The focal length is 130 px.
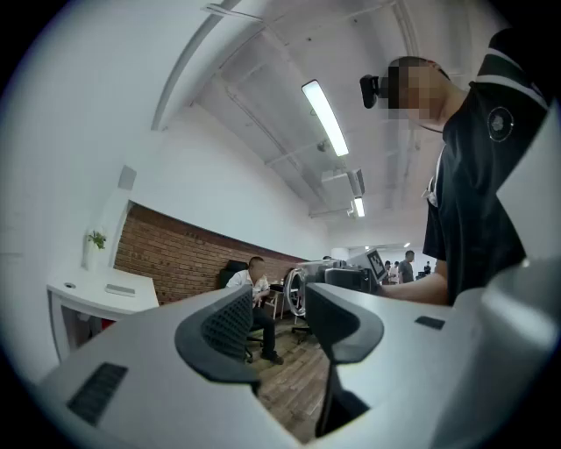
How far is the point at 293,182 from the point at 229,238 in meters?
1.970

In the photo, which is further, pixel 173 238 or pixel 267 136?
pixel 267 136

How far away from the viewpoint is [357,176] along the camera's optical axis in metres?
2.104

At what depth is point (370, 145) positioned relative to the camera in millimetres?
2003

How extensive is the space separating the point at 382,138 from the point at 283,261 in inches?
125.54

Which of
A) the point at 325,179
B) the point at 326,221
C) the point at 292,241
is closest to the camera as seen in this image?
the point at 325,179

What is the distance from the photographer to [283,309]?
8.217 ft

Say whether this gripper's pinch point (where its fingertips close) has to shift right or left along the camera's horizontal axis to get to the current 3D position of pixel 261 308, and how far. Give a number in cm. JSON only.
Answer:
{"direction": "left", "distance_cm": 25.0}

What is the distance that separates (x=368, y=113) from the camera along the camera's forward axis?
1468 mm

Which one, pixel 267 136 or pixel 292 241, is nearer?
pixel 267 136

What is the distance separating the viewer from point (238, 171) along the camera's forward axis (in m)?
1.974

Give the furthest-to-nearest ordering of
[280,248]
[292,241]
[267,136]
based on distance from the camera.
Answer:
[292,241]
[280,248]
[267,136]

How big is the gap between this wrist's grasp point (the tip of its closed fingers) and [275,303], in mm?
2203

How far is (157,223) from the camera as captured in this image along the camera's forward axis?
3.733 ft

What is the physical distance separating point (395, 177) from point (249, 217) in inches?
139.65

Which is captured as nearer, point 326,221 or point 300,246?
point 300,246

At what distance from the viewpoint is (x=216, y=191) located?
1.654m

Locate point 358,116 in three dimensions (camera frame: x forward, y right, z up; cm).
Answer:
(155.8, 121.7, 167.2)

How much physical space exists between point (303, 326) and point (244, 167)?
9.828ft

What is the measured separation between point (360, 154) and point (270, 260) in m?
2.816

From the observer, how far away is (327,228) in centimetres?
514.9

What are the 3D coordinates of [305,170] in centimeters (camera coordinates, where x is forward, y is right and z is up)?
(283.9, 55.1, 118.3)

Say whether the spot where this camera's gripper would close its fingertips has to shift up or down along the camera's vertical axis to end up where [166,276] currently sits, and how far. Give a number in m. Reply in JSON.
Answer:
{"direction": "down", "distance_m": 0.545}

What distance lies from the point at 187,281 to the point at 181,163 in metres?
1.401

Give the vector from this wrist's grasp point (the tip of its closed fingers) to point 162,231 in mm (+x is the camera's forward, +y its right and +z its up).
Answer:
(1069, -1316, -36)

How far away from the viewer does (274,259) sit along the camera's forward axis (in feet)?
8.785

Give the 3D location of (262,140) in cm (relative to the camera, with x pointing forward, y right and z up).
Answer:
(206.0, -31.7, 142.1)
